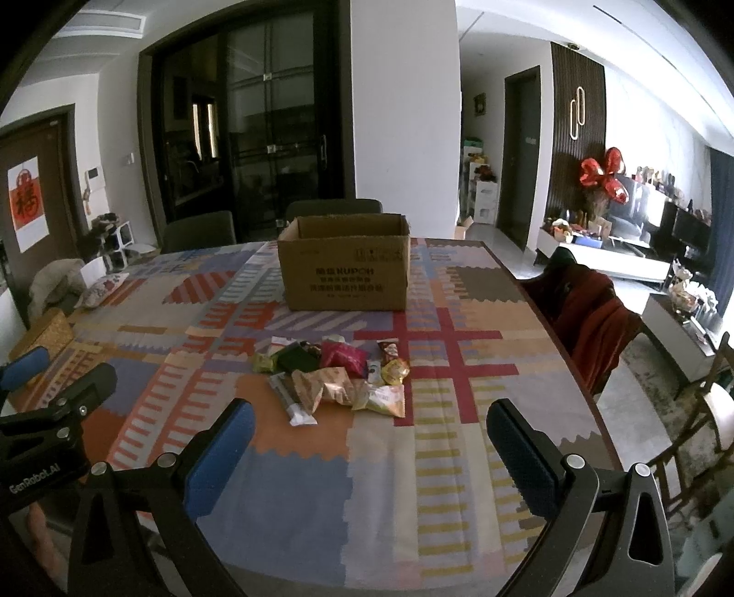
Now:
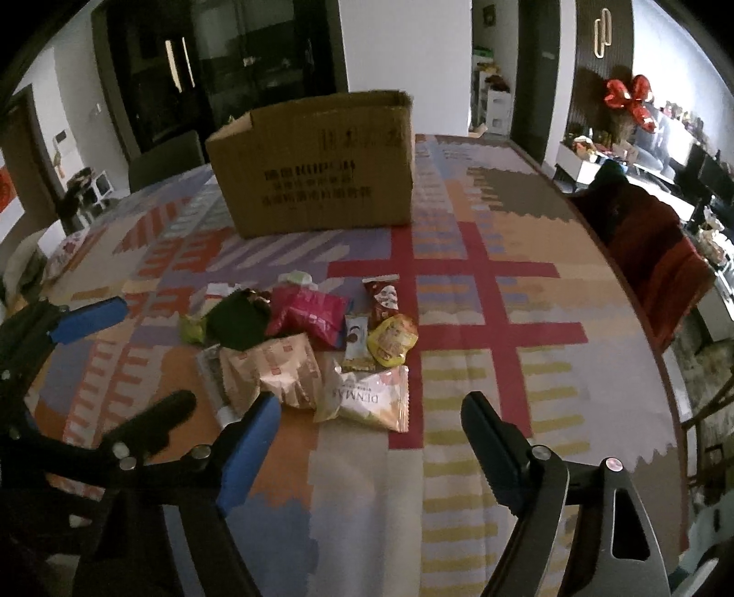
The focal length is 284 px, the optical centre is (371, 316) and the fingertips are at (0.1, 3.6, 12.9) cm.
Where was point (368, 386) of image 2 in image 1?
[383, 391]
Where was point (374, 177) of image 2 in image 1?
[385, 280]
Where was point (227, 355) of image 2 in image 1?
[299, 373]
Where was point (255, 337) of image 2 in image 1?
[313, 367]
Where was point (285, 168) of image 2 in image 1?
[330, 268]
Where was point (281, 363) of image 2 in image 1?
[334, 378]
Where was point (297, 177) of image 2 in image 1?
[337, 275]
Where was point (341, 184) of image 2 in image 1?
[364, 282]
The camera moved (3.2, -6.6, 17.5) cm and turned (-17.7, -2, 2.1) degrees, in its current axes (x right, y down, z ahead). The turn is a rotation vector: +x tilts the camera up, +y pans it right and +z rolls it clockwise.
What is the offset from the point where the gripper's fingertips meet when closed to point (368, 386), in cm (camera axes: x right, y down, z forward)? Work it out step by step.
Same point in image 1: (383, 391)
Lens distortion: small
Corrected for the turn = (383, 391) rotated by (17.7, 2, -2.1) degrees = (394, 301)
Parallax in y = 301 - 386 = -85 px
Pixels from centre = 301 - 316 = -15 px
Depth = (focal length * move down - pixels from centre * move ahead) / parallax = (284 * (-6.6) - (-15) * 17.5) / (-85) = (-1874.4 - (-262.5)) / (-85) = -1611.9 / (-85) = 19.0 cm
Right of the camera = (x - centre x) * depth / focal length = (368 - 371) * 19.0 / 284 = -0.2 cm
Down from the camera = (y - centre y) * depth / focal length = (386 - 316) * 19.0 / 284 = 4.7 cm
From the fingertips = (right, down, depth) - fingertips = (-0.2, 4.7, 19.0) - (0.1, 3.6, 12.9) = (-0.3, 1.1, 6.1) cm
Is that point where the fingertips would close? no
